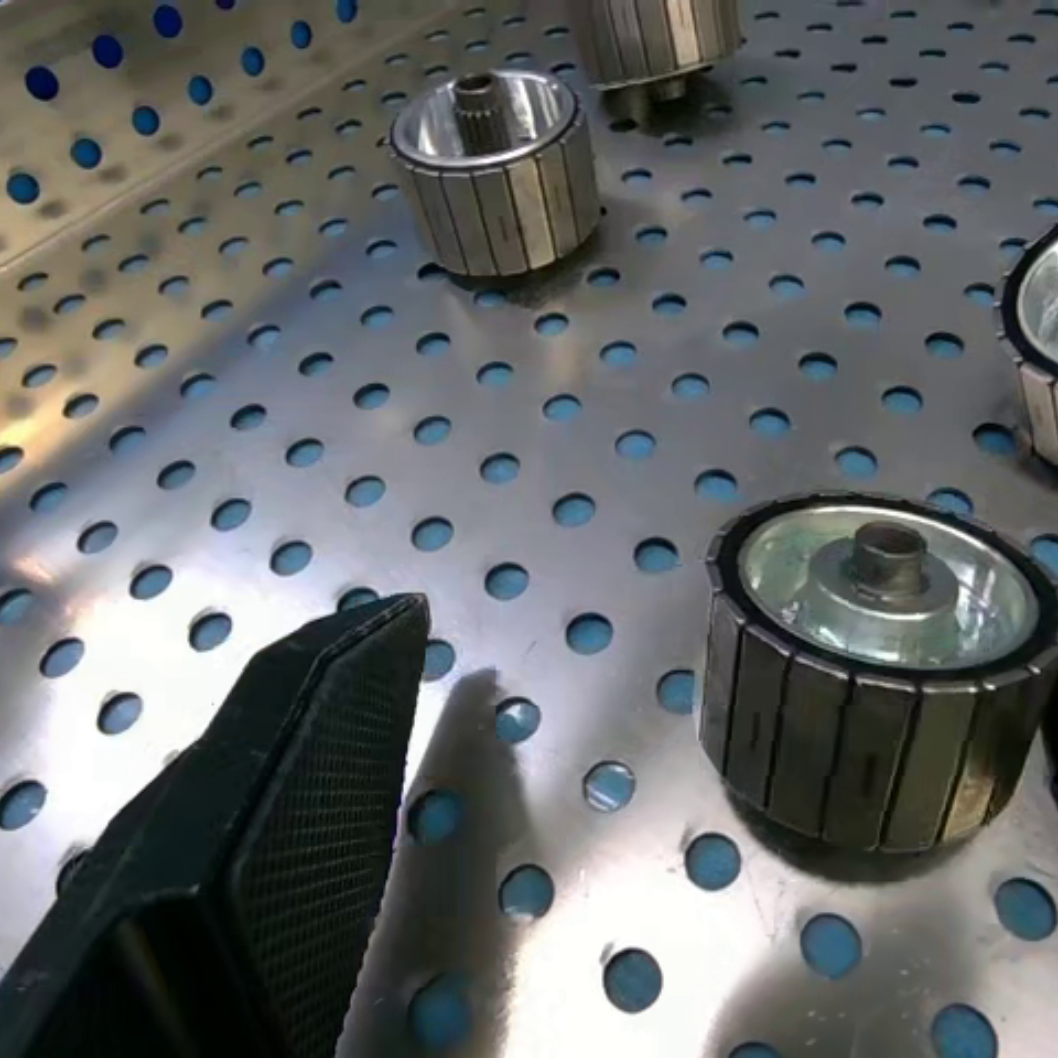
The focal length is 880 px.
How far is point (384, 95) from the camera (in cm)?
21.3
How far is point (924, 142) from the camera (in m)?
0.18
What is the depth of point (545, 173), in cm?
14.4
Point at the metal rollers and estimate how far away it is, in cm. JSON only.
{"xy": [880, 664], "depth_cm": 7.8}
